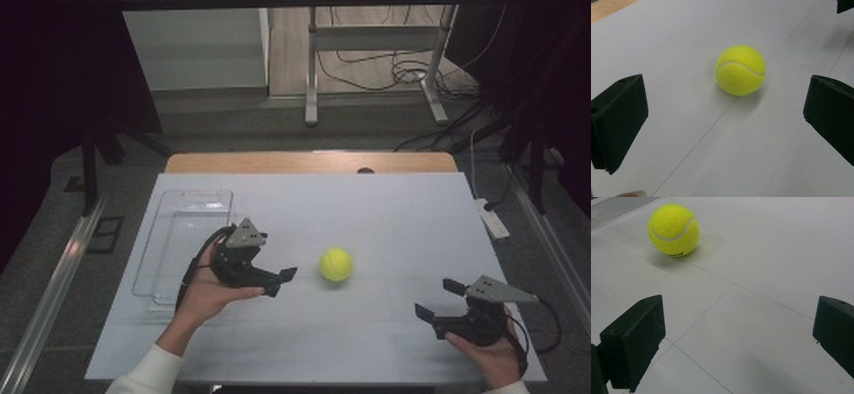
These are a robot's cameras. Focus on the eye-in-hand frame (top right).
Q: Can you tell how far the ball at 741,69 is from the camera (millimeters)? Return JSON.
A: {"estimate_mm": 210}
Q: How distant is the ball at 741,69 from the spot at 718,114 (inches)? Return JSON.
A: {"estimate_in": 2.7}
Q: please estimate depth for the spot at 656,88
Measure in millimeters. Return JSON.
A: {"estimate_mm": 249}
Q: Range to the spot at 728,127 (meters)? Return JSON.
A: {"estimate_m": 0.228}
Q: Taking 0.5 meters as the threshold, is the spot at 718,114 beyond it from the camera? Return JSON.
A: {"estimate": false}
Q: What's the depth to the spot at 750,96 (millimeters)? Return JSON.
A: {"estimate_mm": 259}
